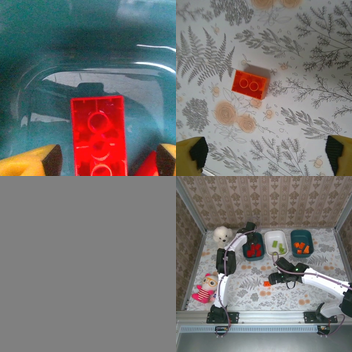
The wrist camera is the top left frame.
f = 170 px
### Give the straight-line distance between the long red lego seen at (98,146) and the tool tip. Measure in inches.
0.3 inches

